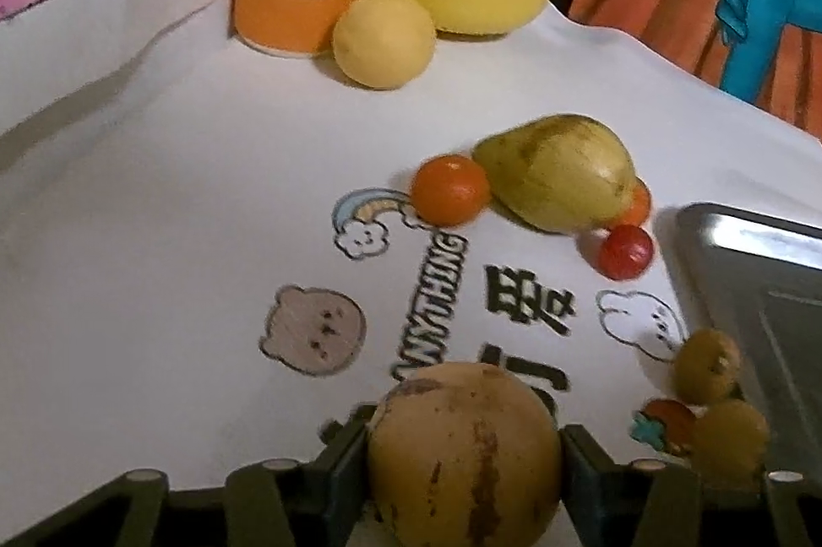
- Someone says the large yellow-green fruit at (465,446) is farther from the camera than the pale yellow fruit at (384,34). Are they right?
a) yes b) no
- b)
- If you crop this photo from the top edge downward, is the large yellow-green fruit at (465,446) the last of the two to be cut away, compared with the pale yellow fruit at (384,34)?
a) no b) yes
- b)
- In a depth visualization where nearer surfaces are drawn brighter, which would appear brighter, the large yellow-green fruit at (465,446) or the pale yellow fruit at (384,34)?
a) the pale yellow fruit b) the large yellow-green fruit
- b)
